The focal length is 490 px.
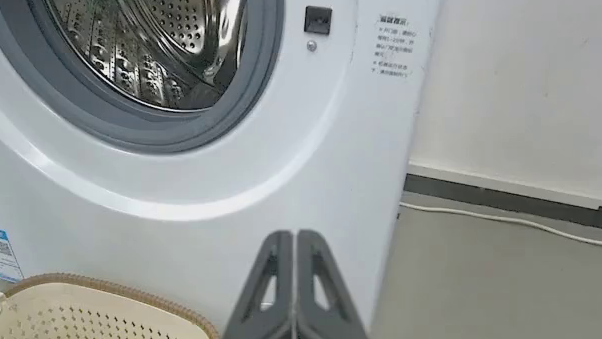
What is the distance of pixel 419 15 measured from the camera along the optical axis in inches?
15.37

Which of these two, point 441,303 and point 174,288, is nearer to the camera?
point 174,288

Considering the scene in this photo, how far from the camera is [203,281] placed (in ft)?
2.009

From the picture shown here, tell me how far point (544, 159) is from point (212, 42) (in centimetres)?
73.4

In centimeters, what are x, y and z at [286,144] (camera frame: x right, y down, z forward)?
(-1.5, -2.5, 50.1)

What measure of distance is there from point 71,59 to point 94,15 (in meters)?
0.063

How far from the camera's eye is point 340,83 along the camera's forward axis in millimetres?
450

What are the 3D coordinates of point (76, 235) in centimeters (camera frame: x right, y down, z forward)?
(-29.8, 8.7, 63.9)

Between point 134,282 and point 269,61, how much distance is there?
37.2 centimetres

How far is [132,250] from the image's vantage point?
62.3 centimetres

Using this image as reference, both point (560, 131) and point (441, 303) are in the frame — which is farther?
point (560, 131)

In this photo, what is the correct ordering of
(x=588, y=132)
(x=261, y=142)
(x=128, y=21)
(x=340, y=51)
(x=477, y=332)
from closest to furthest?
1. (x=340, y=51)
2. (x=261, y=142)
3. (x=128, y=21)
4. (x=477, y=332)
5. (x=588, y=132)

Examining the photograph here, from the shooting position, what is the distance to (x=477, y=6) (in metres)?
0.896

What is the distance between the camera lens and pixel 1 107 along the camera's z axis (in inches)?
23.32

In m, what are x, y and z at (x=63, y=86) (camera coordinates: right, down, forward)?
(-0.273, -0.096, 0.568)

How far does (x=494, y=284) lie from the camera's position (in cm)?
87.0

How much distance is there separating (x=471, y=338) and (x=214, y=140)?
520mm

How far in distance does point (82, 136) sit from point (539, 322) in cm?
74.3

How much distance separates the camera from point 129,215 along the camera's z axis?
59.1cm

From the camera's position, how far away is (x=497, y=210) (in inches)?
41.36

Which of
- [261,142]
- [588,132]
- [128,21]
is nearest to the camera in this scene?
[261,142]

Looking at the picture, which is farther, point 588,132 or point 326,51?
point 588,132

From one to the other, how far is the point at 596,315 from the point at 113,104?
2.683ft
